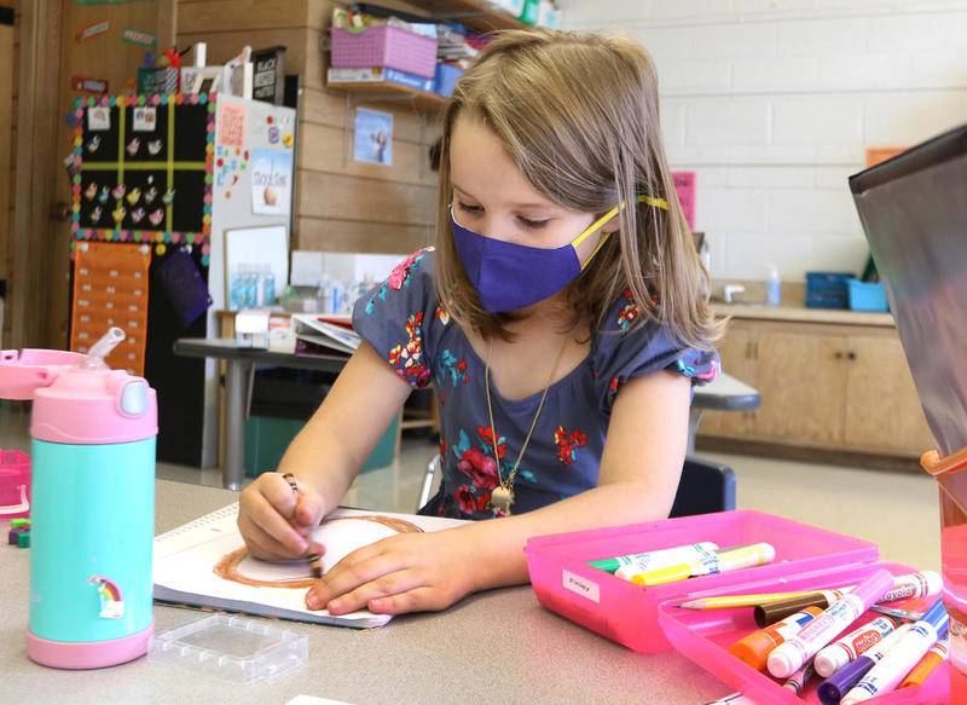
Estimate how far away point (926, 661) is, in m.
0.644
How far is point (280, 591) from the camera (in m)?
0.873
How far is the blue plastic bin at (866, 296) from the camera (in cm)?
470.3
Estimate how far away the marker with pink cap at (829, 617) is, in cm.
68.4
